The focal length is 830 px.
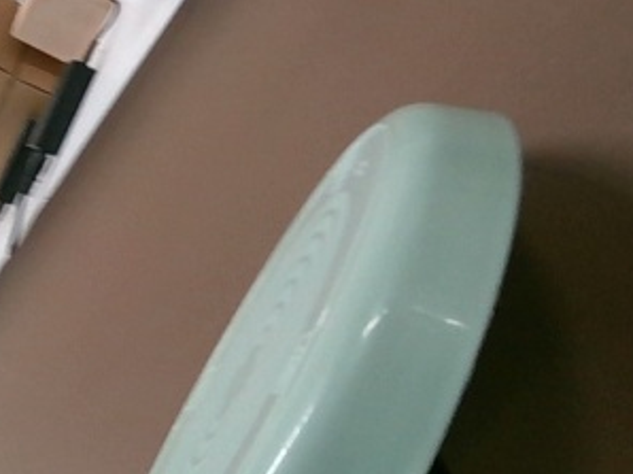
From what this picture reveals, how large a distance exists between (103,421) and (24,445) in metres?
0.13

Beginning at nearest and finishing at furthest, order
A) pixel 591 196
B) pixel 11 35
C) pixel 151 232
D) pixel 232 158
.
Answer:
pixel 591 196 → pixel 232 158 → pixel 151 232 → pixel 11 35

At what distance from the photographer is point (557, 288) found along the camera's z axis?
218 millimetres

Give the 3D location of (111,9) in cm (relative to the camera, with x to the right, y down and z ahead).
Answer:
(-25.7, -28.5, 99.0)

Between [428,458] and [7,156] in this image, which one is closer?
[428,458]

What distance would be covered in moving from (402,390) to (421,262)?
2.1 cm

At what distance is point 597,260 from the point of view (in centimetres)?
21.1

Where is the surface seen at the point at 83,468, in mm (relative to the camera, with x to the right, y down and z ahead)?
(-119, 118, 423)

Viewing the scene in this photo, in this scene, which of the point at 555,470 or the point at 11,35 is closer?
the point at 555,470

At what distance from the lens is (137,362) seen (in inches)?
16.56

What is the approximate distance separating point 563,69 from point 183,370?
0.21 meters

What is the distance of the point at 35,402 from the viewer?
540 millimetres

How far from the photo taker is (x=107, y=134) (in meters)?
0.68

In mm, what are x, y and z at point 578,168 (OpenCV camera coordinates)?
(68, -19, 227)

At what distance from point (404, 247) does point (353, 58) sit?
22.8 cm

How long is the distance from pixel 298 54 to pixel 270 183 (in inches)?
2.93

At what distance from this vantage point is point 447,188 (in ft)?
0.50

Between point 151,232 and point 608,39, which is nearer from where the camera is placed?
point 608,39

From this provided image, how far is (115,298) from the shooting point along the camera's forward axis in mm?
488

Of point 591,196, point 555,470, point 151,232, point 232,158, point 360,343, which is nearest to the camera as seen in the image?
point 360,343

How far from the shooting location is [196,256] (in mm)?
411

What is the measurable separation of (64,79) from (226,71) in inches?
19.78

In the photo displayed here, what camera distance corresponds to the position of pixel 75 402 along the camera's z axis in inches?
18.62
